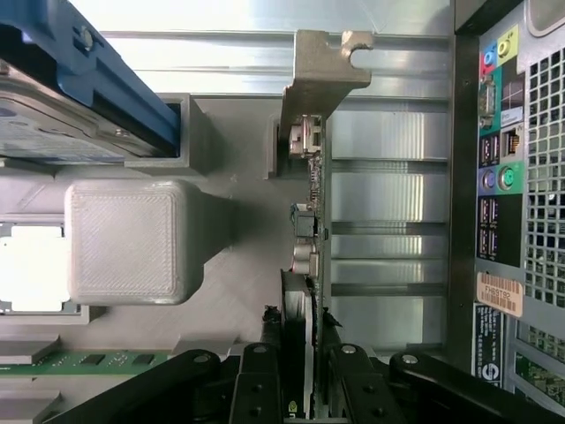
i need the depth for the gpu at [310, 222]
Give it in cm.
It's about 14 cm away.

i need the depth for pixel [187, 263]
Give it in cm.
It's about 8 cm away.

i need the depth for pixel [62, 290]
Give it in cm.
It's about 20 cm away.

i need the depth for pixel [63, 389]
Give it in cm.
It's about 22 cm away.

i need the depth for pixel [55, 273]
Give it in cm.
It's about 20 cm away.

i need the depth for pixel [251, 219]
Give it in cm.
It's about 22 cm away.

